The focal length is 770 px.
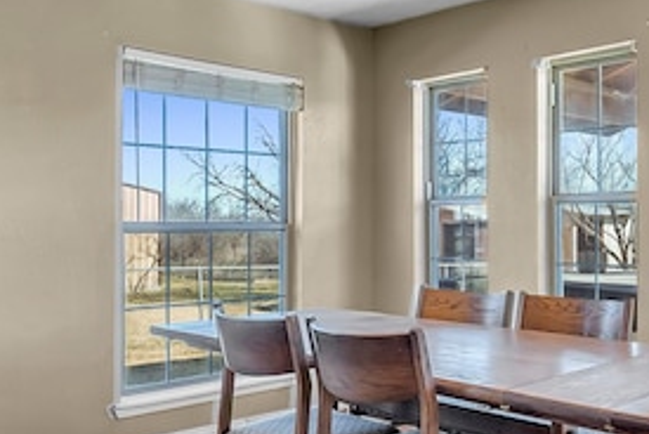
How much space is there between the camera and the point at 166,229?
4.22 meters

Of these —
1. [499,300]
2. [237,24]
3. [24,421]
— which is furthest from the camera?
[237,24]

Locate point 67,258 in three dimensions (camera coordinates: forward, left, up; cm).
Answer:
(389, 119, -20)

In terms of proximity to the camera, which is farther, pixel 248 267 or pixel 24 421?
pixel 248 267

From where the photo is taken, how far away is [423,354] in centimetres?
201

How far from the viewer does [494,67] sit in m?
4.23

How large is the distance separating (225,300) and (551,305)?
207 centimetres

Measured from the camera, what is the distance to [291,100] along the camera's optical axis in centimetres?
460

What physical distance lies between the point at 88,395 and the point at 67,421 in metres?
0.15

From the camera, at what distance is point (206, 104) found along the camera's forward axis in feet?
14.4

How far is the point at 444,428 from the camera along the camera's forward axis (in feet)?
8.75

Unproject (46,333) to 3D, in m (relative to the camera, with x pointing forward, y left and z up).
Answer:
(3.83, 1.27, -0.55)

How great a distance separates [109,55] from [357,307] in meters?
2.07

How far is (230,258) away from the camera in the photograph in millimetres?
4464

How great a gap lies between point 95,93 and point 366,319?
1792 mm

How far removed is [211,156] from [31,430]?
64.1 inches

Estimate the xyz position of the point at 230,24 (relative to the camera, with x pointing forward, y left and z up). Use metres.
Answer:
(4.39, 0.49, 1.06)

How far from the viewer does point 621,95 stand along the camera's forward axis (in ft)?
12.1

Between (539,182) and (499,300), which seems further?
(539,182)

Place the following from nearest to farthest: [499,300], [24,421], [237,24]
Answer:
1. [499,300]
2. [24,421]
3. [237,24]

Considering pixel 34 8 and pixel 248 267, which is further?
pixel 248 267

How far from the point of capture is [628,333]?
2.68 m

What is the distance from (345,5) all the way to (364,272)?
1652mm
